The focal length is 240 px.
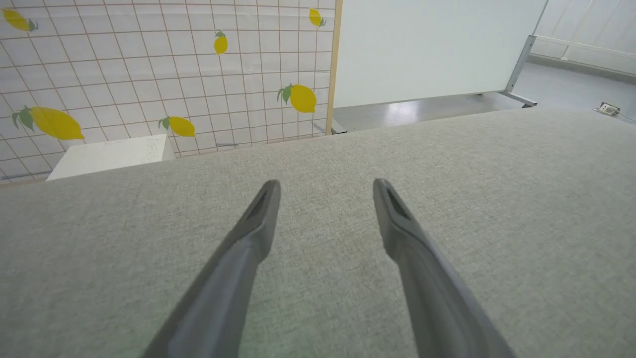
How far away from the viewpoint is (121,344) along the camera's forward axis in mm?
87

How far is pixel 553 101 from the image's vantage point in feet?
4.832

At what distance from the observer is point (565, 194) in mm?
172

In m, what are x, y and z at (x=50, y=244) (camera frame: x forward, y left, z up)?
(0.123, 0.144, -0.041)

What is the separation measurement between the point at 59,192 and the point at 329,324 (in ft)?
0.654

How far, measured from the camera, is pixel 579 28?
6.728 ft

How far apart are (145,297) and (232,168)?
0.104 metres

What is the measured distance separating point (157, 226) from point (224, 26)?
1.840 ft

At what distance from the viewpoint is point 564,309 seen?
0.103m

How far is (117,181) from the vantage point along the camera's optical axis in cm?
17.2

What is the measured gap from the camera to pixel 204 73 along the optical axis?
23.24 inches

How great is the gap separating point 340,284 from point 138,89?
66.4 cm

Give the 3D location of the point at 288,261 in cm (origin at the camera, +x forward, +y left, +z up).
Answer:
(12.0, 1.3, -4.5)

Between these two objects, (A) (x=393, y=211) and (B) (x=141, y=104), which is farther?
(B) (x=141, y=104)

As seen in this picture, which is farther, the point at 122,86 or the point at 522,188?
the point at 122,86

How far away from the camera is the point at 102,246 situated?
0.408 feet

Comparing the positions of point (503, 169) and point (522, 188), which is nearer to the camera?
point (522, 188)

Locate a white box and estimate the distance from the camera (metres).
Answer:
[107,153], 0.562 metres
